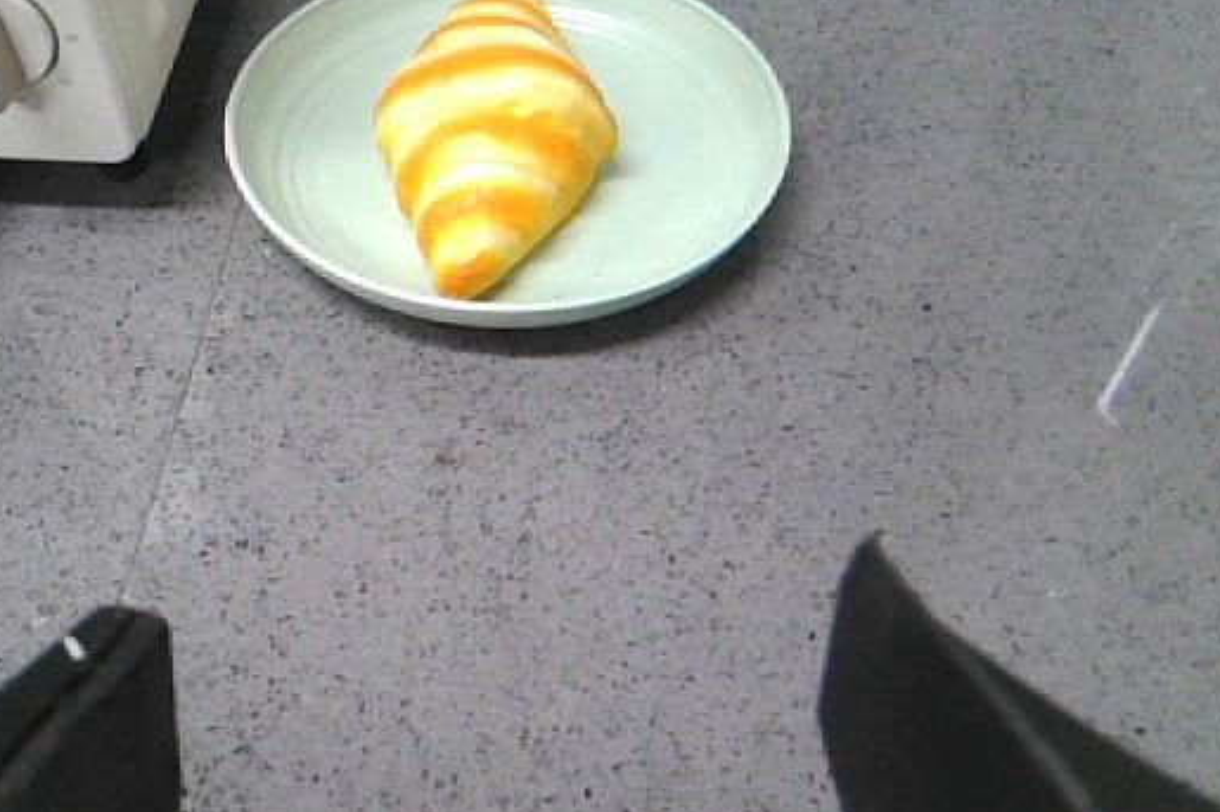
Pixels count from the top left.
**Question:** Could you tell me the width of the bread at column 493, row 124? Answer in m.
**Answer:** Around 0.075 meters.

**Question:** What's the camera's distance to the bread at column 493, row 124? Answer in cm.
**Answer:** Around 37.8 centimeters.

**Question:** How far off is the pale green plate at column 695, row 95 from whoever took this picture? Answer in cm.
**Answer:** Around 44.0 centimeters.

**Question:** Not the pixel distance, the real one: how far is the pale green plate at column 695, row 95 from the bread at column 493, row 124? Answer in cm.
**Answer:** Around 10.2 centimeters.

